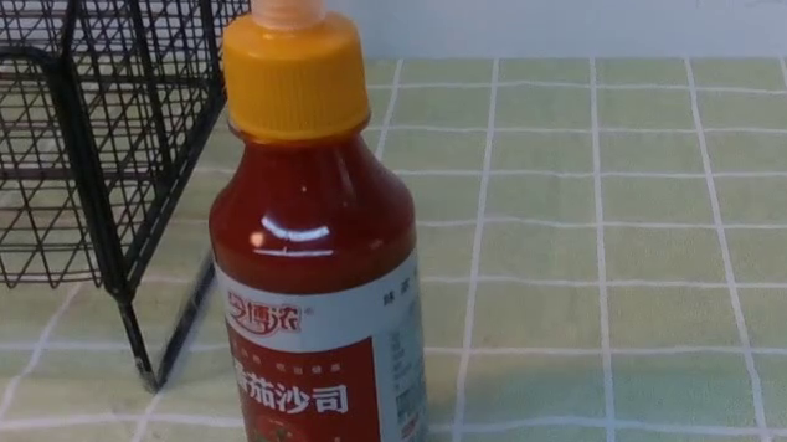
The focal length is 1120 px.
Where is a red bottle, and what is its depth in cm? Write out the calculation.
Pixel: (313, 210)
Edge pixels: (210, 222), (412, 209)
Span in pixels = √((412 − 210)² + (222 − 209)²) = 202 px
True span ≈ 4.9 cm
Depth = focal length × true span ÷ span in pixels = 1120 × 4.9 ÷ 202 = 27.2 cm
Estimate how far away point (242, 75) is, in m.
0.26
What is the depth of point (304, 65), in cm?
25.4
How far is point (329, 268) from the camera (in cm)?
26.9
